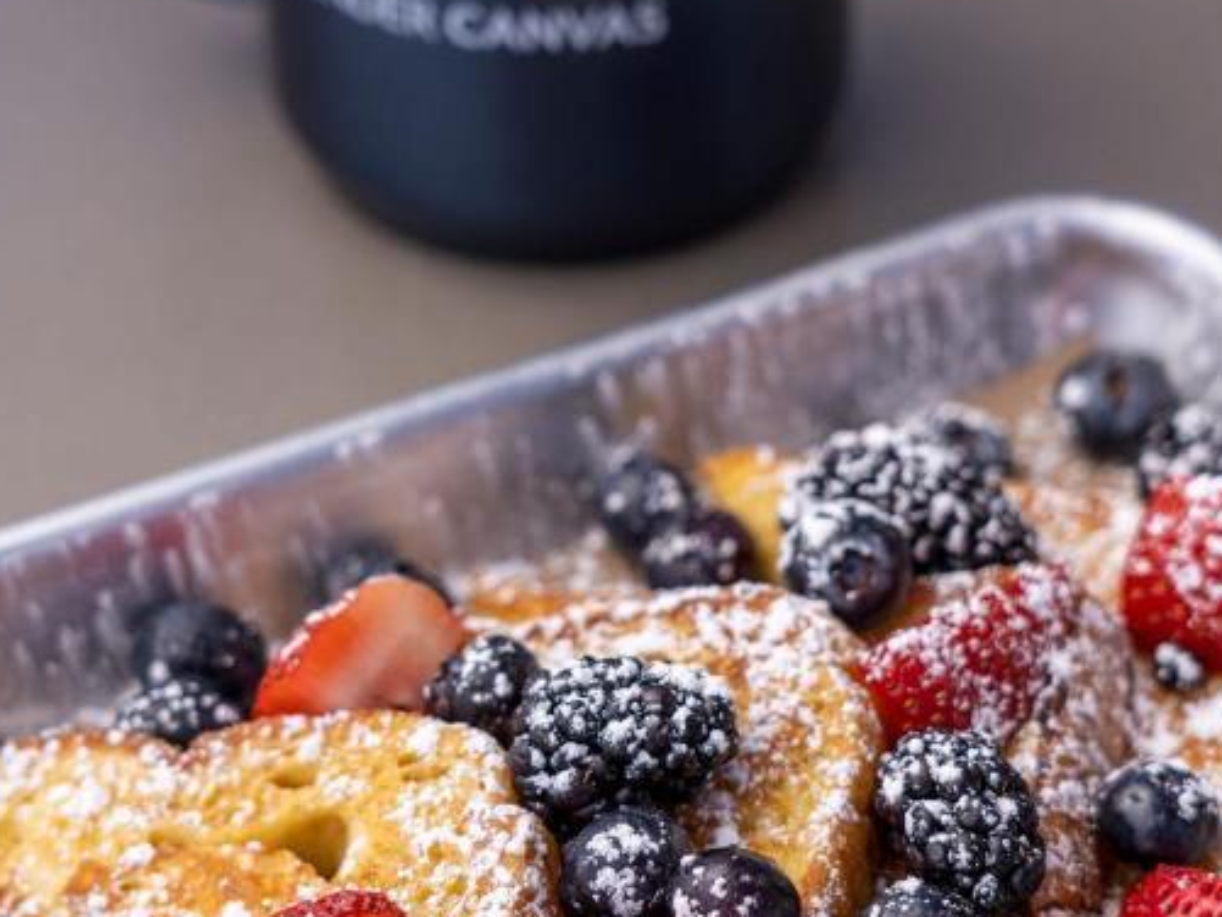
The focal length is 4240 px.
The depth of the french toast slice at pixel (x=828, y=864) is 47.2 centimetres.
From the french toast slice at pixel (x=828, y=864) to the blackberry at pixel (x=920, y=496) it is 6.7 centimetres.
The camera sees the blackberry at pixel (x=920, y=496) at a depth of 52.4 centimetres.
Seen from the camera, the point at (x=928, y=486) lies at a depth of 52.5 centimetres.
Taking the point at (x=859, y=801) as the reference, the point at (x=393, y=81) is farther away by 10.1 centimetres.
The point at (x=1028, y=403) sits 57.7 centimetres from the camera.
The point at (x=928, y=486) lies at a distance from the point at (x=1028, y=403) of about 5.7 centimetres.
Measured in 3D, the distance from the point at (x=393, y=81) to the point at (x=859, y=801) is 14.9 centimetres.
